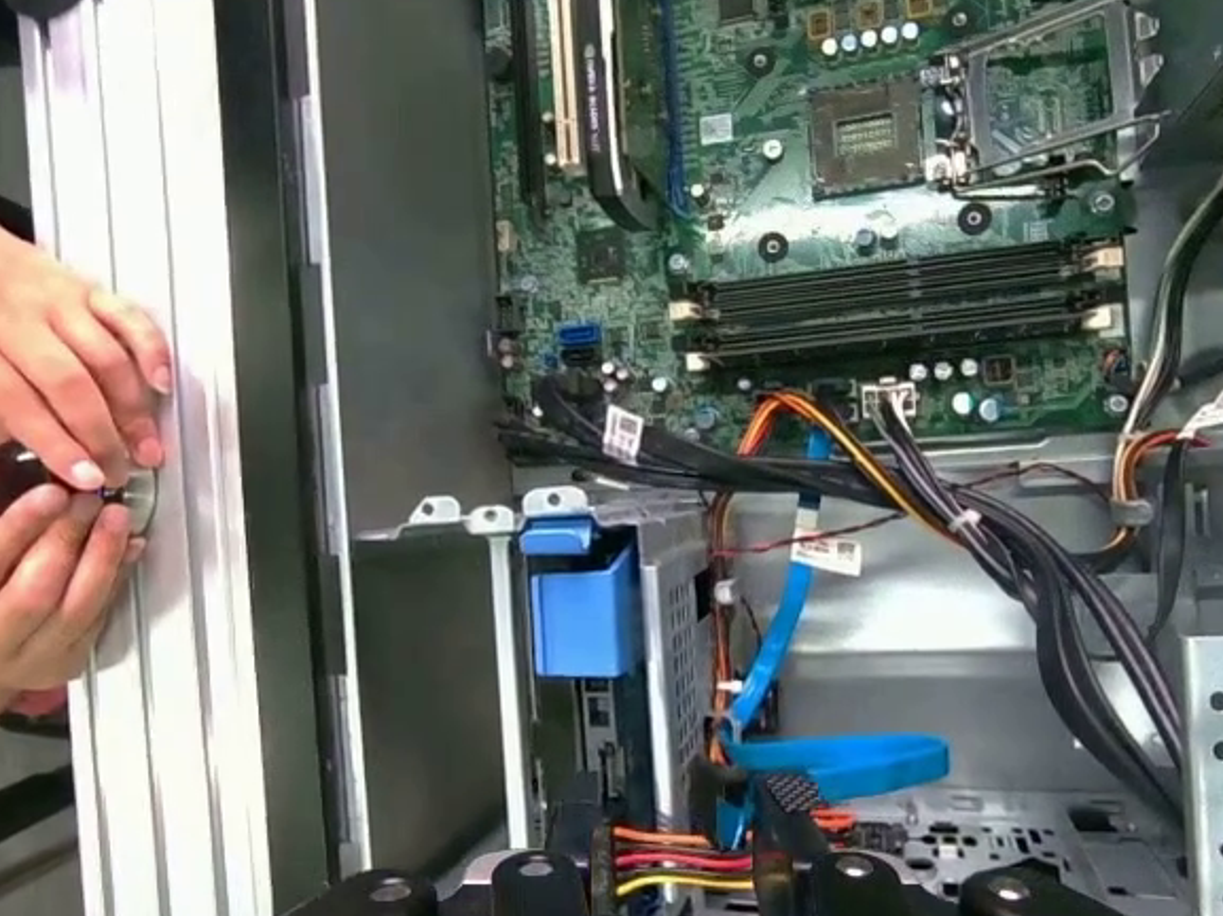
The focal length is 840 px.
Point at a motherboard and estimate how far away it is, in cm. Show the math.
Location: (804, 179)
Opposite edges: (494, 207), (1130, 207)
Apparent size = 1130 − 494 = 636 px
Physical size ≈ 25.2 cm
Depth = focal length × physical size ÷ apparent size = 840 × 25.2 ÷ 636 = 33.3 cm
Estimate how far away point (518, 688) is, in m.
0.221
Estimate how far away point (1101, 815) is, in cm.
31.4
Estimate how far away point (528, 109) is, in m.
0.357
